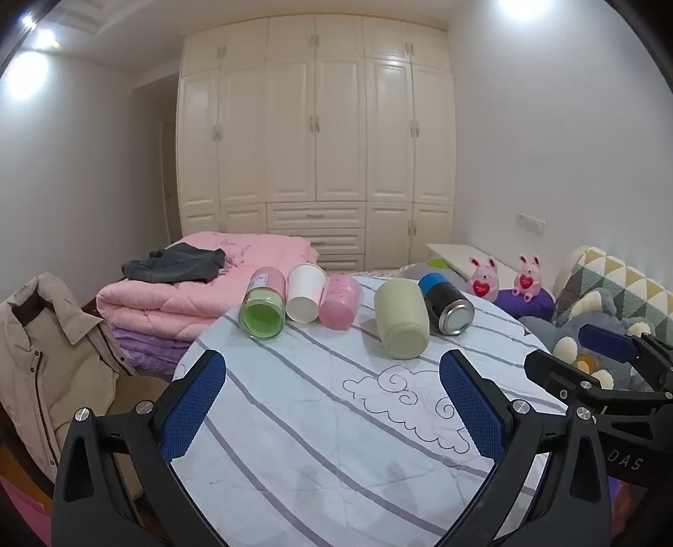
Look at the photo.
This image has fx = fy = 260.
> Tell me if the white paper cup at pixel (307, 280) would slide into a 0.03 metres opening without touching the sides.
no
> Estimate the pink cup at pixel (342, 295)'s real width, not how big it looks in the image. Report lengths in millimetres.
About 58 millimetres across.
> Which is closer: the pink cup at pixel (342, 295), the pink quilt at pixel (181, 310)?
Pretty sure it's the pink cup.
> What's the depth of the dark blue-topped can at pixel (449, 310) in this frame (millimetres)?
Depth: 356 millimetres.
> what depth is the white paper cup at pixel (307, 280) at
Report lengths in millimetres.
I'd estimate 431 millimetres.
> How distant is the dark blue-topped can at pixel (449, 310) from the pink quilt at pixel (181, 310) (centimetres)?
Roughly 89.3 centimetres in a straight line.
